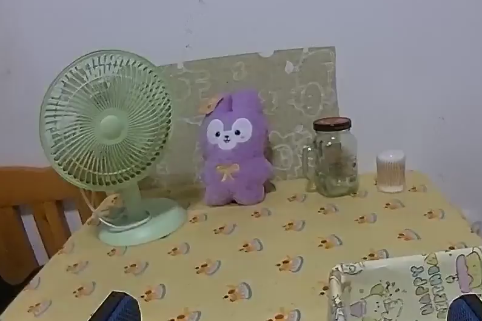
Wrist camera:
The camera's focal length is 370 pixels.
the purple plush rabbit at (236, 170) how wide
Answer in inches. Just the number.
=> 5.0
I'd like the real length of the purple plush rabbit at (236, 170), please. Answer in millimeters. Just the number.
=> 223
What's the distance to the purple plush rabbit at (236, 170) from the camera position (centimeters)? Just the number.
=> 69.4
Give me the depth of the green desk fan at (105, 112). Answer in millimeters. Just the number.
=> 481
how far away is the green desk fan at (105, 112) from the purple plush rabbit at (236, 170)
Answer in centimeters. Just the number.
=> 27.8
